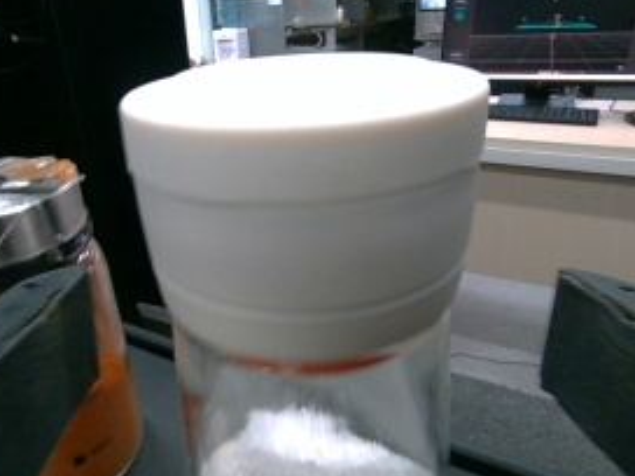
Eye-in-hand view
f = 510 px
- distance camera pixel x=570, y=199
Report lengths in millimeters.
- About 1379 millimeters
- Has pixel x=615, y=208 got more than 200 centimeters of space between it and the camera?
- No
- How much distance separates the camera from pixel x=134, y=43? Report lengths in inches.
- About 41.3 inches
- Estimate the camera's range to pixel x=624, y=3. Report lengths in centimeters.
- About 162.7 centimeters
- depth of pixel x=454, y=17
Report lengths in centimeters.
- About 173.8 centimeters
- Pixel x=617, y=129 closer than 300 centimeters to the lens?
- Yes
